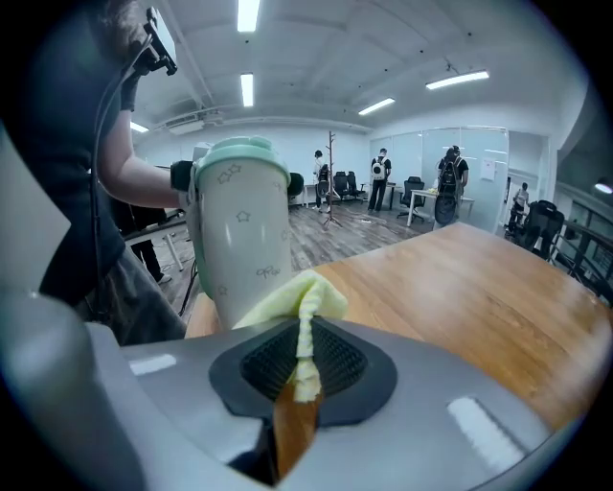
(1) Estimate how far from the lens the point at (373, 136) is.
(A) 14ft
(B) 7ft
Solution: A
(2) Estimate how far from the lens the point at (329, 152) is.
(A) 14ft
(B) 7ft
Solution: B
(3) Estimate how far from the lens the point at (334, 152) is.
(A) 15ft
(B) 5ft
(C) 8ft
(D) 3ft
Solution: A
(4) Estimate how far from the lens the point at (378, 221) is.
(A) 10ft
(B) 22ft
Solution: A
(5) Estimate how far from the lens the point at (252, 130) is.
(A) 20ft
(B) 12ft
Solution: B
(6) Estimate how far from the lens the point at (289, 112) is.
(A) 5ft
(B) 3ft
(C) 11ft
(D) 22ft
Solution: C
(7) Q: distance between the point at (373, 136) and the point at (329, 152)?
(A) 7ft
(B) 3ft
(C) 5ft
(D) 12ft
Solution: D
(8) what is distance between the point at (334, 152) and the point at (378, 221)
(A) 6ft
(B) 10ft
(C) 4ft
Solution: B
